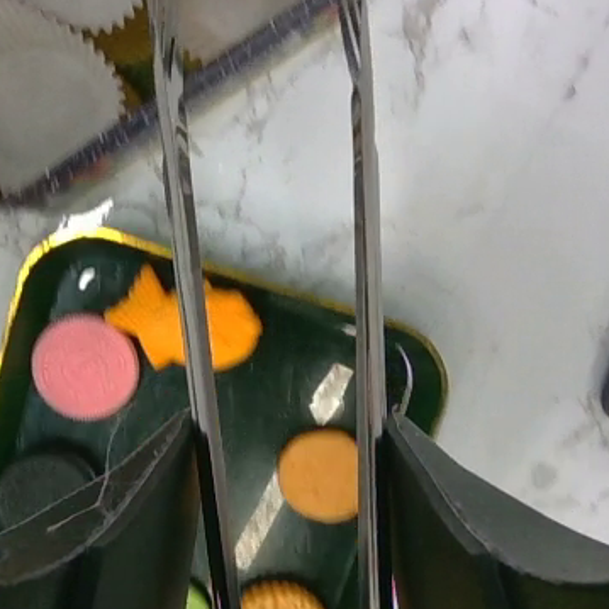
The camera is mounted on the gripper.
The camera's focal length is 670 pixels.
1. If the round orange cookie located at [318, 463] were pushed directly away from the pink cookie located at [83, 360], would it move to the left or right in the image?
right
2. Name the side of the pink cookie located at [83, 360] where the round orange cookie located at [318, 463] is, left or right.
right
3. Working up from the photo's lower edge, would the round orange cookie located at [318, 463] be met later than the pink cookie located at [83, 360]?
no
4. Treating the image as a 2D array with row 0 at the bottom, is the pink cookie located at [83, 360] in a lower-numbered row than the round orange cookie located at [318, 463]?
no
